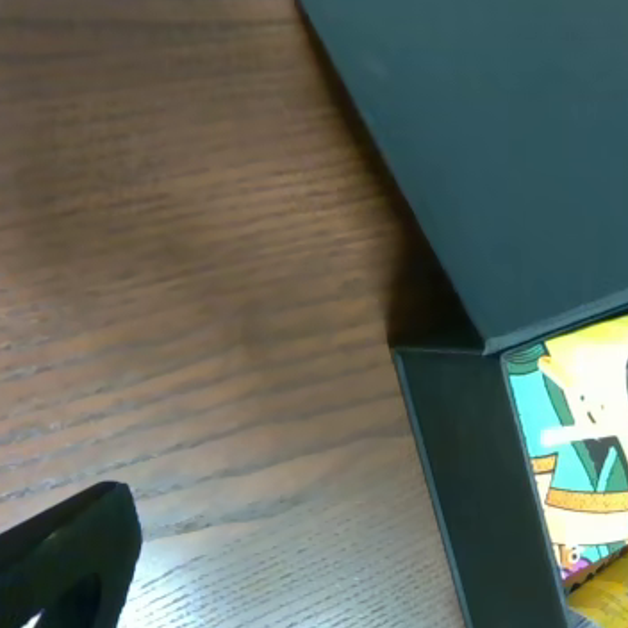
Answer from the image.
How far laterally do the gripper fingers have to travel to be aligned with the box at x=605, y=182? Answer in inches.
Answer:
Roughly 3.2 inches right.
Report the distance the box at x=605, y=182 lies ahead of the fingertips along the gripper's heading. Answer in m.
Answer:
Close to 0.153 meters.
